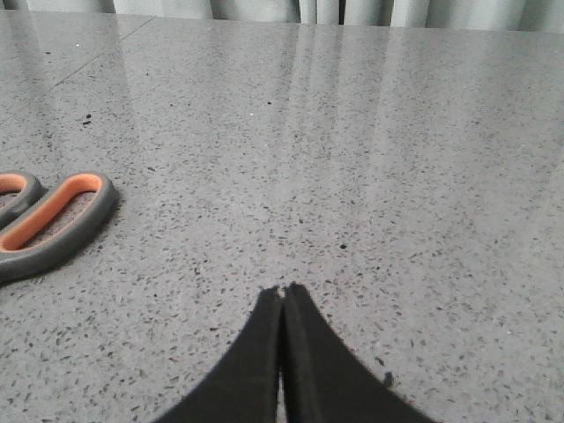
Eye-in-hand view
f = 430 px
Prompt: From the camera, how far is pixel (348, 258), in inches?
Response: Looks like 7.8 in.

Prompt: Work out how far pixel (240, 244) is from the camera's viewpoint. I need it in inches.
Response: Approximately 8.1 in.

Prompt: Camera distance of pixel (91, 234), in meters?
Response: That's 0.208 m.

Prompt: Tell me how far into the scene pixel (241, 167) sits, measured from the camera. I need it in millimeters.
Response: It's 263 mm away.

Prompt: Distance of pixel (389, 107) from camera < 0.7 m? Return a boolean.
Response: true

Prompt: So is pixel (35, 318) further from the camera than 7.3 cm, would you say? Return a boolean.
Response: true

